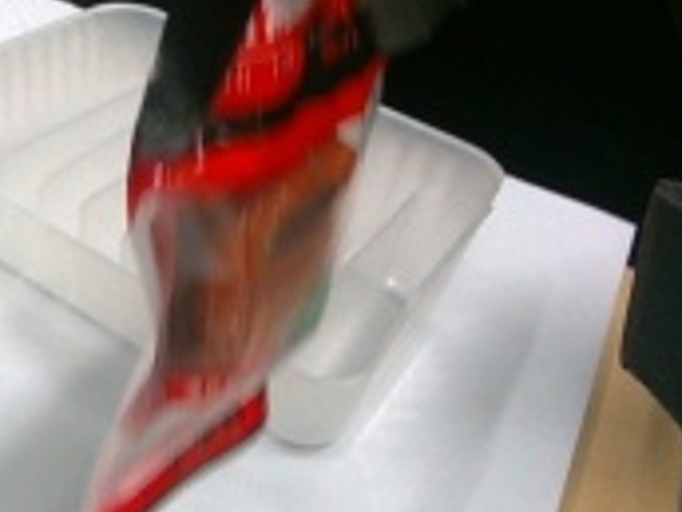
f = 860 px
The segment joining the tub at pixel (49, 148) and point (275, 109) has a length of 24.6 centimeters.
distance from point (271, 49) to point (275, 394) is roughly 20.7 centimeters
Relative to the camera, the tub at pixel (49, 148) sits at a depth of 38.4 centimeters.
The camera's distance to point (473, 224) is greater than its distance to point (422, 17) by 18.2 centimeters.
